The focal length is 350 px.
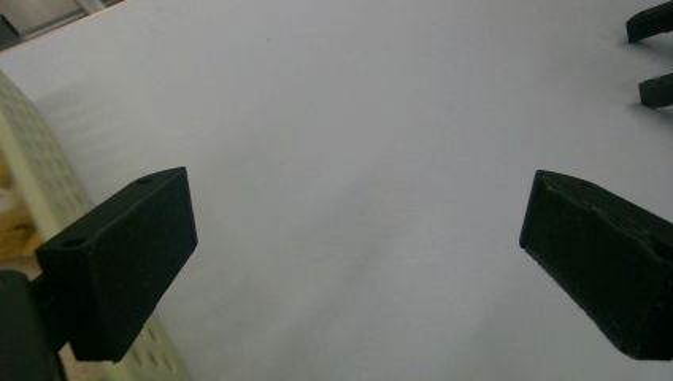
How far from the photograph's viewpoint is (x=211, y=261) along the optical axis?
19.8 cm

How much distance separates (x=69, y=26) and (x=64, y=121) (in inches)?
4.46

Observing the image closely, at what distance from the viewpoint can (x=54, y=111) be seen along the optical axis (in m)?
0.249

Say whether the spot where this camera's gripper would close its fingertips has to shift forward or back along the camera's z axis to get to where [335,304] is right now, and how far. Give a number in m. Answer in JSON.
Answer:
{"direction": "forward", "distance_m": 0.077}

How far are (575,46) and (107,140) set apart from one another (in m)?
0.382

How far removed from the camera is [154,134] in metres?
0.242

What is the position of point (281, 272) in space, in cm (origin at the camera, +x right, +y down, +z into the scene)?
(-3.1, 4.6, 19.6)

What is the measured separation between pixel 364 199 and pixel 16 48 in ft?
1.020

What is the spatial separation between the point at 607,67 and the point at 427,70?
0.500 ft

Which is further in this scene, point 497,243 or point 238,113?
point 238,113

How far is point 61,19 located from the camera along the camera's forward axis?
1.325 meters

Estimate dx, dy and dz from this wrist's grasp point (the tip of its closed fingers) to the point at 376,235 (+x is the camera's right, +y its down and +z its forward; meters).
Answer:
(0.014, 0.025, 0.097)

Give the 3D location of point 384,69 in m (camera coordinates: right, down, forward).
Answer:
(0.039, -0.099, 0.280)

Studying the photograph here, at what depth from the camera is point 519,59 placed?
11.31 inches

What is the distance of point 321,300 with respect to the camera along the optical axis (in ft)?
0.619

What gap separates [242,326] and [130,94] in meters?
0.196

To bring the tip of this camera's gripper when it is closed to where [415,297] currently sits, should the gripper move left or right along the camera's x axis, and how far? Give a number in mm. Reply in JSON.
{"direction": "right", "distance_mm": 34}

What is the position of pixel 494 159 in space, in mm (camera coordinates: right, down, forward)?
(109, -22, 237)

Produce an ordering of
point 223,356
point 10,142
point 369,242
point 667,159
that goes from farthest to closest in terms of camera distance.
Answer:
point 667,159
point 369,242
point 223,356
point 10,142

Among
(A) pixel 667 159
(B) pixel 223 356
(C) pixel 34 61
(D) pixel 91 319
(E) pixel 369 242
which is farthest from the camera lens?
(C) pixel 34 61

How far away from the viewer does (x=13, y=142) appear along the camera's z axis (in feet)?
0.451

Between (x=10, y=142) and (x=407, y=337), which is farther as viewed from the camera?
(x=407, y=337)

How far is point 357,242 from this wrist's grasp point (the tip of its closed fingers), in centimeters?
9.9

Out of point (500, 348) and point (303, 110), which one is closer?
point (500, 348)

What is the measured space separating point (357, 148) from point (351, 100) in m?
0.045

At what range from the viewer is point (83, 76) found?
0.267 m

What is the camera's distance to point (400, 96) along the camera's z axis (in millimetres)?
266
